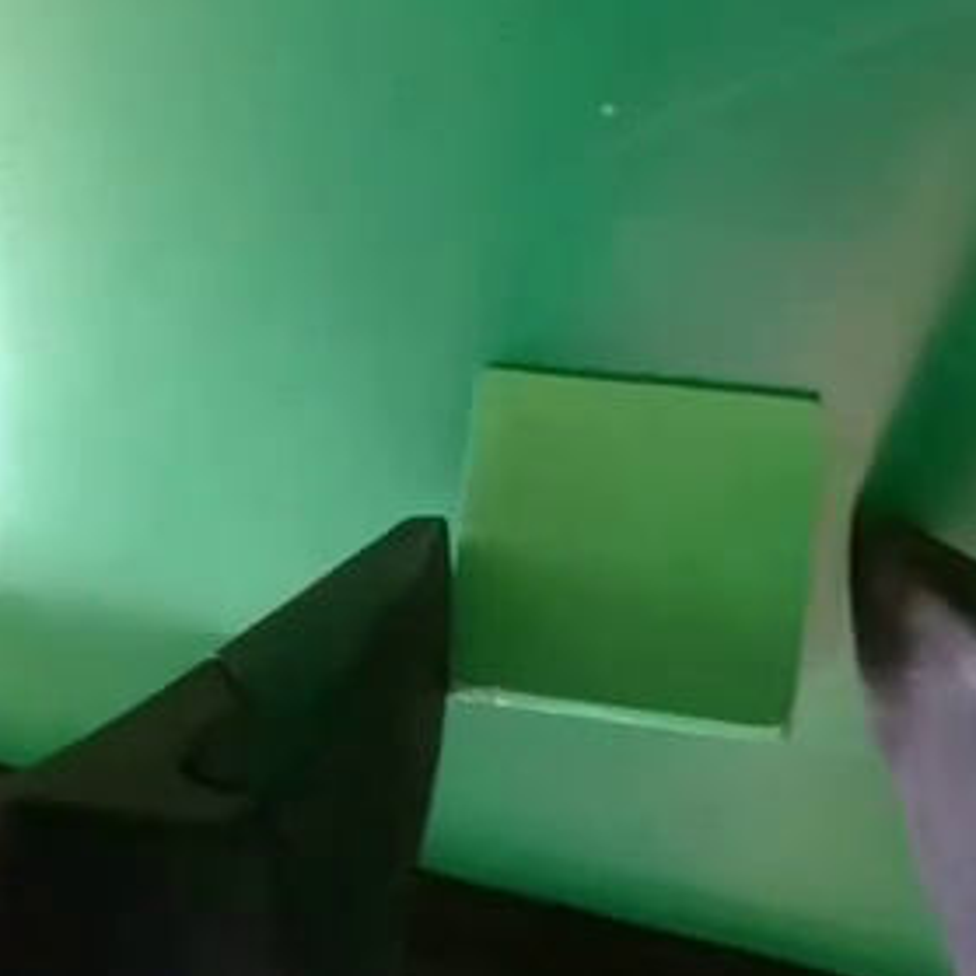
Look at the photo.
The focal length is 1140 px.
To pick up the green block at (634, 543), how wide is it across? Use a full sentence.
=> The span of the green block at (634, 543) from edge to edge is 30 mm.
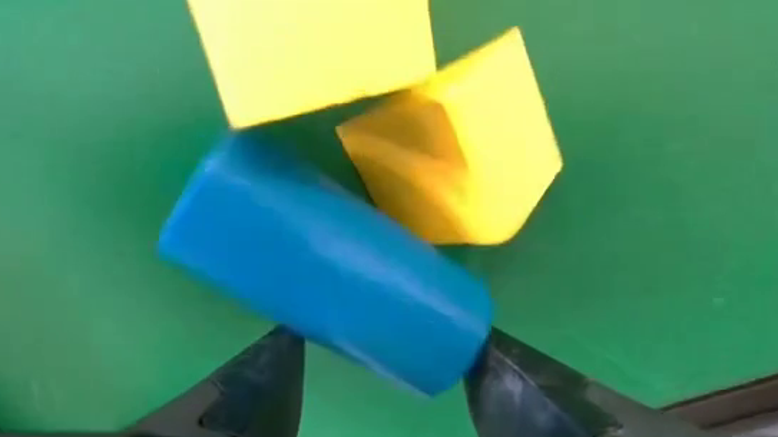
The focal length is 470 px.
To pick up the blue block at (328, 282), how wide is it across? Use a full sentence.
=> The span of the blue block at (328, 282) from edge to edge is 27 mm.
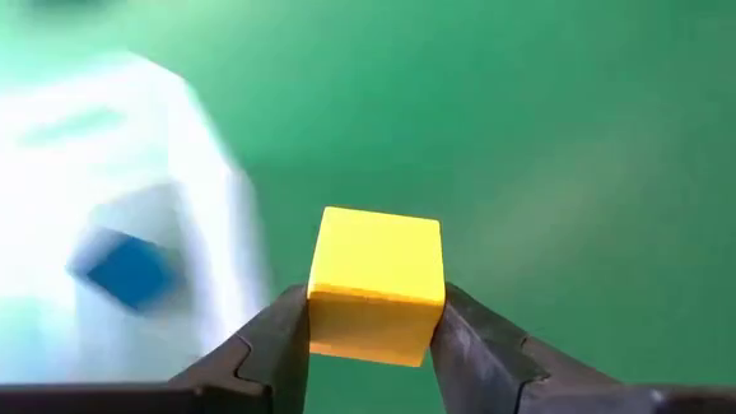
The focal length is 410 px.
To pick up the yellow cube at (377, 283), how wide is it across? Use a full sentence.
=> The span of the yellow cube at (377, 283) from edge to edge is 29 mm.
